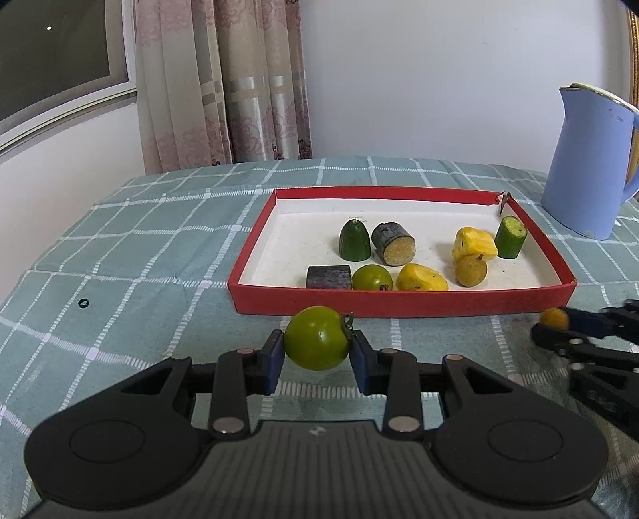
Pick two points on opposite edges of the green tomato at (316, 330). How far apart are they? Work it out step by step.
Physical size: about 3.1 cm
Edges: (316, 306), (316, 370)
Size in the image = 370 - 306 = 64 px
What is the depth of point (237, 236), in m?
0.35
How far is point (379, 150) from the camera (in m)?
1.18
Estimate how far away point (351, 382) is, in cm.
19.4
